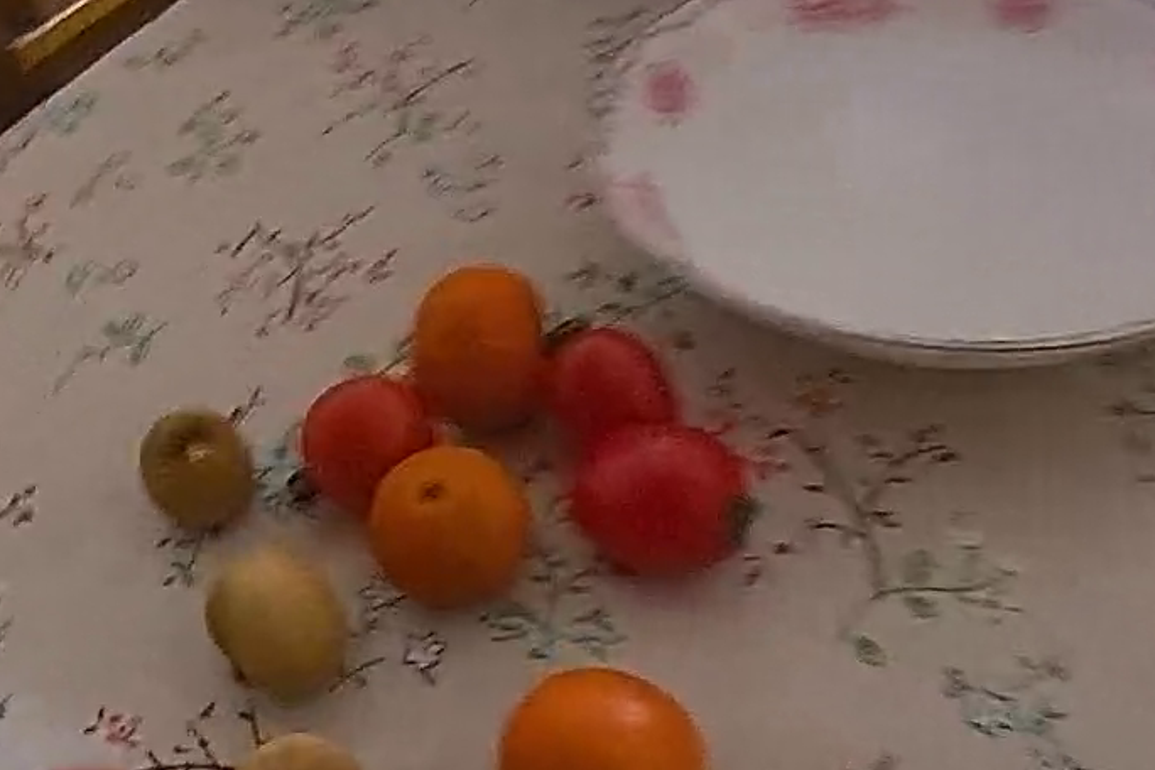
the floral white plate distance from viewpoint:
33 cm
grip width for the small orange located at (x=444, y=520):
3 cm
